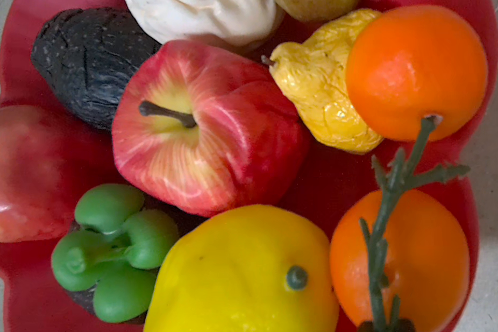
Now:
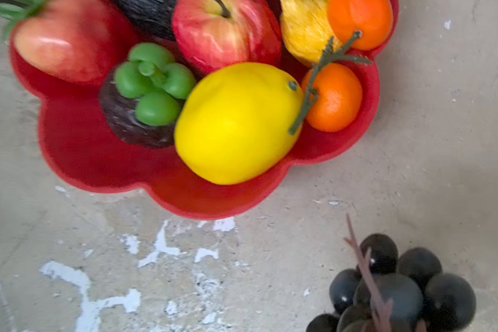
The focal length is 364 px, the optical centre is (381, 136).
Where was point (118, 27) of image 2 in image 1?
[77, 153]
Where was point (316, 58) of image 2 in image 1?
[356, 150]
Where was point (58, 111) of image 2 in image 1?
[24, 291]
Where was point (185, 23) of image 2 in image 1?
[126, 161]
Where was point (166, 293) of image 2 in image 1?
out of view
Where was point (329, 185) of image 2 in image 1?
out of view
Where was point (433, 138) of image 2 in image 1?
out of view
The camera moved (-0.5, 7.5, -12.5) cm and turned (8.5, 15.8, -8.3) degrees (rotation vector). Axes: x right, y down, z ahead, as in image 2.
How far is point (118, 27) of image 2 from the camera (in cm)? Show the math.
In image 1: (77, 153)
Lens distortion: small, but non-square pixels can throw off triangulation
Depth by eye ~ 24.7 cm
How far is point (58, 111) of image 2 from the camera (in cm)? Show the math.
In image 1: (24, 291)
Lens distortion: small, but non-square pixels can throw off triangulation
Depth by eye ~ 23.2 cm
